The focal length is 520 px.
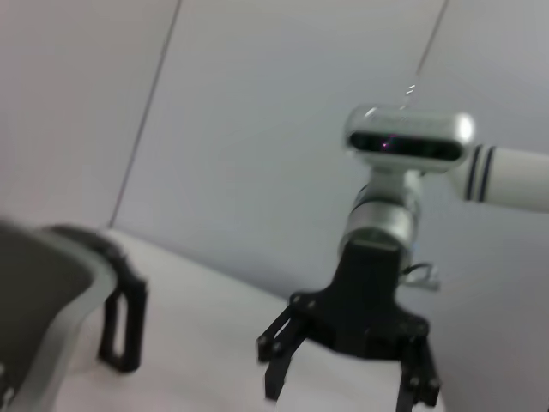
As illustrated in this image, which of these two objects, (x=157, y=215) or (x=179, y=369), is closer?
(x=179, y=369)

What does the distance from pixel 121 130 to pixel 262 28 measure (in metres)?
0.268

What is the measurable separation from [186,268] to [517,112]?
1.835 ft

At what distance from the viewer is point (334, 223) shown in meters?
0.858

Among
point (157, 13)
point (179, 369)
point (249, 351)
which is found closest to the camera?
point (179, 369)

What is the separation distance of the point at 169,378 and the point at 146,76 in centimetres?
47.9

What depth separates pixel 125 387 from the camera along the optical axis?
0.494m

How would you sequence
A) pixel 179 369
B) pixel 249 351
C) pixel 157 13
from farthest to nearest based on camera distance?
pixel 157 13
pixel 249 351
pixel 179 369

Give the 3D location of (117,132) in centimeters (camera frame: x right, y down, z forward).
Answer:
(-23.0, -11.4, 80.4)

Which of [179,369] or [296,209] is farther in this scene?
[296,209]

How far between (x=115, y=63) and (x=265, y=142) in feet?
0.831

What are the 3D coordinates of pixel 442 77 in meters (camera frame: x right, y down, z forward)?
(0.262, -0.195, 0.793)

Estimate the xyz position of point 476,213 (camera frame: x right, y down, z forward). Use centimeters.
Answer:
(31.2, 0.9, 79.0)

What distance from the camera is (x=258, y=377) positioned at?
599 millimetres

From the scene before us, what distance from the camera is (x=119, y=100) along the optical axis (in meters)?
0.773

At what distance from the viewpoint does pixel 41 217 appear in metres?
0.687

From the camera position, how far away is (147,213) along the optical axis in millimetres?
883

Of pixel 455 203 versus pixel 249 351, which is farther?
pixel 455 203

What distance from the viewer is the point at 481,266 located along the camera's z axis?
80.0 centimetres

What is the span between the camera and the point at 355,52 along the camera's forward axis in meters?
0.800

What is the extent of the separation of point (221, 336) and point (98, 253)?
0.797 ft

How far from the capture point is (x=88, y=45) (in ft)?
2.142

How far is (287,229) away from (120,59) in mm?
366
